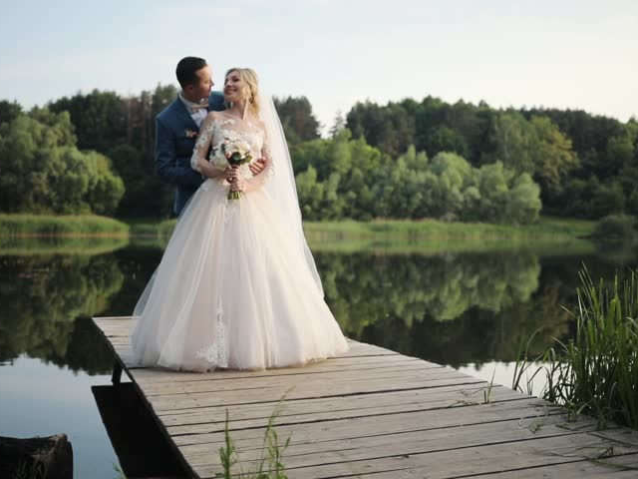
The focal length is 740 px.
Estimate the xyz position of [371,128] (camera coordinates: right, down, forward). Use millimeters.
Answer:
(4957, -10520, 70059)

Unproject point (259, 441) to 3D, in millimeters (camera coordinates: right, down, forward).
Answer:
(-285, 971, 3569)

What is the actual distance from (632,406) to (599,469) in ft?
3.15

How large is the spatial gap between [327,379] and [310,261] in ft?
4.06

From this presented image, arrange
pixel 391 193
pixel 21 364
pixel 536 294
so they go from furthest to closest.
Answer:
pixel 391 193 > pixel 536 294 > pixel 21 364

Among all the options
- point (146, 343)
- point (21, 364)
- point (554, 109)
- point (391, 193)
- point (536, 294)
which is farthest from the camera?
point (554, 109)

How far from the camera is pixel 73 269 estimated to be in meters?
20.5

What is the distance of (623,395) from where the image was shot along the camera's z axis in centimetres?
412

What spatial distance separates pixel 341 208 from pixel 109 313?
140 feet

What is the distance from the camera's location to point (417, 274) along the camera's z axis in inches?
825

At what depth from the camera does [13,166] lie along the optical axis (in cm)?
4415

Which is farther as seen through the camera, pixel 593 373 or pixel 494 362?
pixel 494 362

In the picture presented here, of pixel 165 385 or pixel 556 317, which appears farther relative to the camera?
pixel 556 317

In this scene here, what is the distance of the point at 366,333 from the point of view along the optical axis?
37.3 feet

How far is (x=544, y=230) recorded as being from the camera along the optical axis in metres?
54.6

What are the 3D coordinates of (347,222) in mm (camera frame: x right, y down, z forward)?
(2002, -1227, 52101)

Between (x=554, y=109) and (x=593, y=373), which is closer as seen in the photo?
(x=593, y=373)

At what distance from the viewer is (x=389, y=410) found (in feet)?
13.8

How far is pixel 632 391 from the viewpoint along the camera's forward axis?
413 cm

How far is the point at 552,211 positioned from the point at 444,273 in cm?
4564

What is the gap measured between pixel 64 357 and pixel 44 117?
45157 mm

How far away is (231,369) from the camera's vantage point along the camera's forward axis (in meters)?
5.27

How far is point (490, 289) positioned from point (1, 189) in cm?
3540
